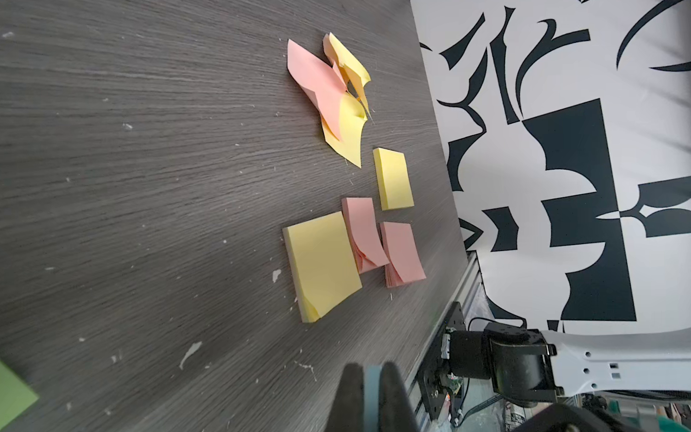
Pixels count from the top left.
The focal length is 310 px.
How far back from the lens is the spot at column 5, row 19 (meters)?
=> Around 0.145 m.
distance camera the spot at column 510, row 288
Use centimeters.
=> Around 71.9 cm.
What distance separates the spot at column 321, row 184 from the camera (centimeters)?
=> Around 30.6 cm.
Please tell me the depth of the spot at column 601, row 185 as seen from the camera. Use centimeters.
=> Around 58.0 cm.
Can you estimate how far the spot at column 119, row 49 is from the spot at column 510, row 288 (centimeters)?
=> Around 79.3 cm.
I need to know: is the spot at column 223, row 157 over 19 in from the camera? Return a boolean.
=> False
